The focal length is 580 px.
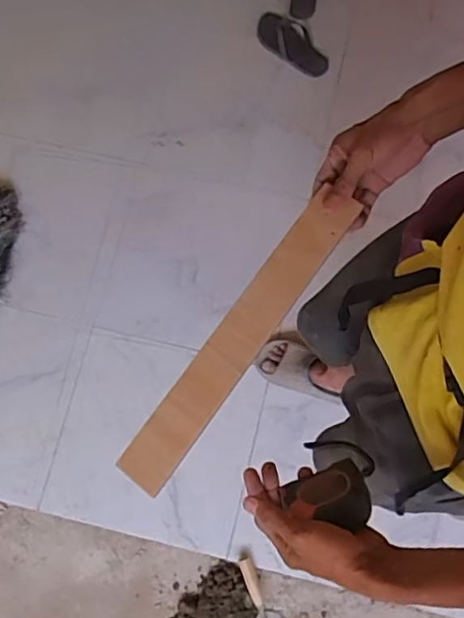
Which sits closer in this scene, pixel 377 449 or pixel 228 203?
pixel 377 449

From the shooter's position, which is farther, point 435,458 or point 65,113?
point 65,113

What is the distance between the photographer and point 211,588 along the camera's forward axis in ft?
4.802

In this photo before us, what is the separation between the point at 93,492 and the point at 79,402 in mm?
235

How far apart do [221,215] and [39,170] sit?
0.545 metres

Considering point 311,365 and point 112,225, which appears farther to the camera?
point 112,225

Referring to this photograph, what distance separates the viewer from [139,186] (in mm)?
1733

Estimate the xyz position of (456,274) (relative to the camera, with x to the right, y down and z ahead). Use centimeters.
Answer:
(19.2, -2.9, 49.2)

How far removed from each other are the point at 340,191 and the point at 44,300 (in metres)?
1.193

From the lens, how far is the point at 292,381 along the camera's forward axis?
4.941ft

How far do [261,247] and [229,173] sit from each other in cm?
24.6

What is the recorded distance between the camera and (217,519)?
1495 millimetres

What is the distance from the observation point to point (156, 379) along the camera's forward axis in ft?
5.159

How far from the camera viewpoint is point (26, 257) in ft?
5.480

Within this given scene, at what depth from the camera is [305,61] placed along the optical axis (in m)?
1.797

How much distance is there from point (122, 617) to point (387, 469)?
1071 mm

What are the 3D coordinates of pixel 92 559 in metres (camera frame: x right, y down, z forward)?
(-0.360, 0.648, 1.499)

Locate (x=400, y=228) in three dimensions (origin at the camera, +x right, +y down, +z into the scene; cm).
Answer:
(23.0, -11.0, 78.9)

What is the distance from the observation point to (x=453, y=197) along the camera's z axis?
643mm

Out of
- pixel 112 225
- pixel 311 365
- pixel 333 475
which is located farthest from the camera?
pixel 112 225

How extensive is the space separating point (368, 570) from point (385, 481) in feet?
0.834

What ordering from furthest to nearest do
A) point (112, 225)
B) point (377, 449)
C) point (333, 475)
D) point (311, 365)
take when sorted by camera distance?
point (112, 225) → point (311, 365) → point (377, 449) → point (333, 475)

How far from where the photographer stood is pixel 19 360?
5.216 feet
